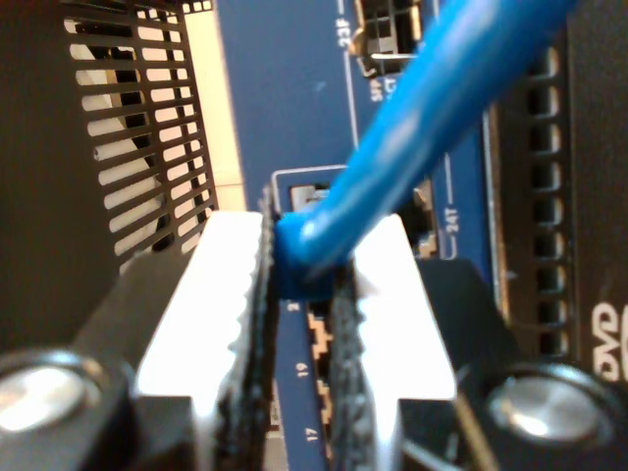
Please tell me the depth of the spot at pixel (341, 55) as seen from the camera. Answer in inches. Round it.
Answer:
Roughly 4 inches.
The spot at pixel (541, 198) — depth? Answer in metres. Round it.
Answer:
About 0.10 metres from the camera.
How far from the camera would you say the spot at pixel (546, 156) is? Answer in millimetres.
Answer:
The spot at pixel (546, 156) sits about 96 millimetres away.
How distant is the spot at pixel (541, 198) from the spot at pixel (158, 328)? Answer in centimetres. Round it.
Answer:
Looks like 6 centimetres.
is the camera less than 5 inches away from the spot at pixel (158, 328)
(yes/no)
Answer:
Yes.
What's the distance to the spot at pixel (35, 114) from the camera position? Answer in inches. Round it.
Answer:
About 13 inches from the camera.
